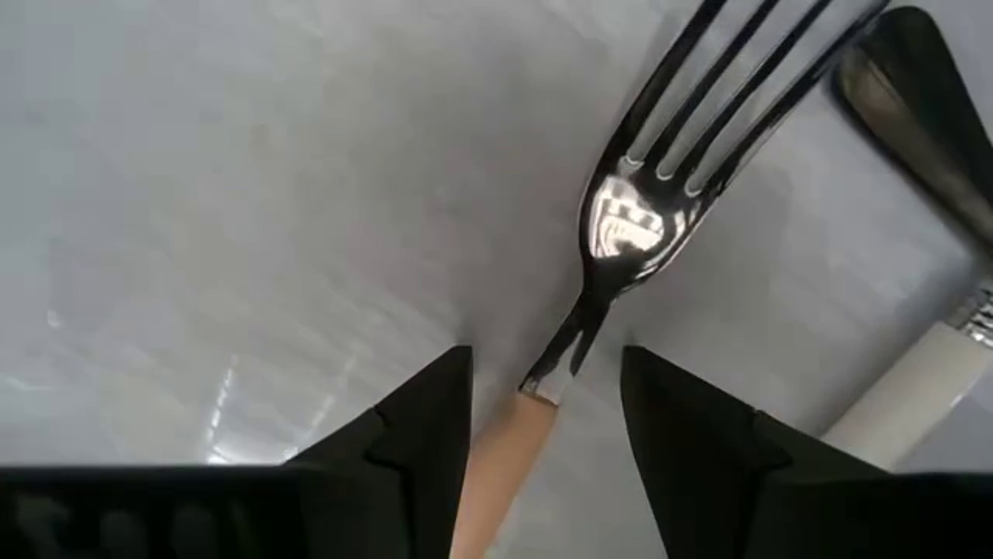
Specify the displacement of the fingertips to the white-handled fork at (x=916, y=387), resolved along the gripper's left-right, up-down and forward-back axes.
right: 8.0 centimeters; down: 0.4 centimeters; back: 0.1 centimeters
The orange-handled fork at (x=612, y=255) — left of the gripper or not? Return a boolean.
false
What's the image-vertical offset of the orange-handled fork at (x=612, y=255) from the gripper's line in the wrist camera?
up: 2.6 centimeters
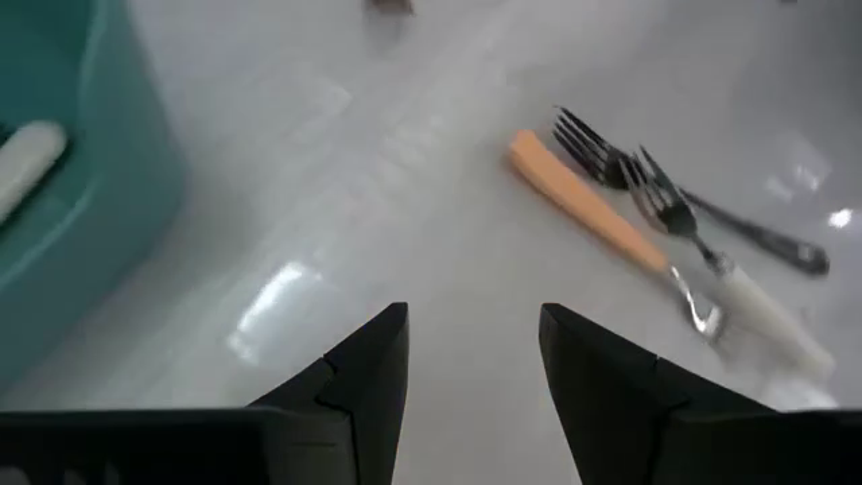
Specify the displacement of the fingertips to the white-handled fork at (x=27, y=160), resolved along the gripper's left-right, up-down and forward-back axes.
left: 18.3 centimeters; up: 2.7 centimeters; forward: 8.7 centimeters
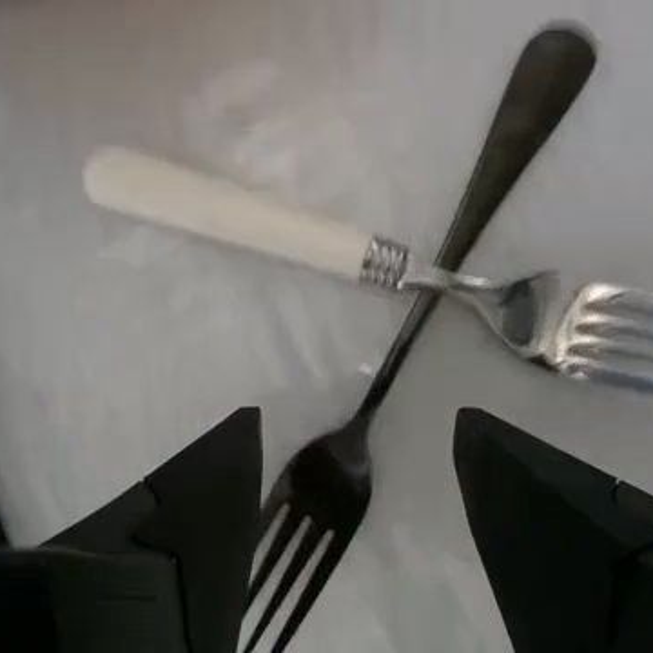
Specify the displacement of the fingertips to the black fork at (x=490, y=155), resolved along the gripper's left-right, up-down and forward-back axes.
right: 3.5 centimeters; up: 4.7 centimeters; forward: 5.1 centimeters
